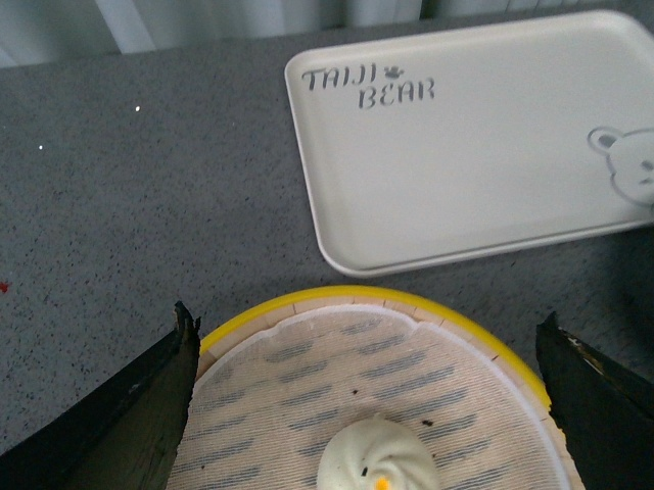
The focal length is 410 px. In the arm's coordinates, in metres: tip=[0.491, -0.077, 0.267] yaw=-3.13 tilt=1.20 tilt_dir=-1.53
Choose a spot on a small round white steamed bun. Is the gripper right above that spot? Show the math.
Small round white steamed bun: at (375, 453)
Spot straight below the gripper: (358, 447)
Gap right in the picture: about 0.008 m
Gap up in the picture: about -0.003 m
Picture right, in the arm's axes = (cos(yaw), sin(yaw)) = (cos(-3.13), sin(-3.13)) = (-1.000, -0.012)
Picture up, in the arm's axes = (-sin(yaw), cos(yaw)) = (0.012, -1.000)
Move = gap right * picture right + gap up * picture up = 0.008 * (-1.000, -0.012) + (-0.003) * (0.012, -1.000) = (-0.008, 0.003) m
New position = tip + move = (0.491, -0.077) + (-0.008, 0.003) = (0.483, -0.074) m
Length of the move = sqrt((-0.008)^2 + 0.003^2) = 0.009 m
Lined up (within 0.02 m)? 0.009 < 0.02, so yes
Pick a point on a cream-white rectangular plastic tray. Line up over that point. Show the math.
Cream-white rectangular plastic tray: at (475, 142)
Spot straight below the gripper: (358, 447)
Gap right in the picture: about 0.118 m
Gap up in the picture: about 0.262 m
Picture right, in the arm's axes = (cos(yaw), sin(yaw)) = (cos(-3.13), sin(-3.13)) = (-1.000, -0.012)
Picture up, in the arm's axes = (-sin(yaw), cos(yaw)) = (0.012, -1.000)
Move = gap right * picture right + gap up * picture up = 0.118 * (-1.000, -0.012) + 0.262 * (0.012, -1.000) = (-0.115, -0.263) m
New position = tip + move = (0.491, -0.077) + (-0.115, -0.263) = (0.376, -0.340) m
Length of the move = sqrt((-0.115)^2 + (-0.263)^2) = 0.287 m
Lined up before moving (within 0.02 m)? 0.287 >= 0.02, so no
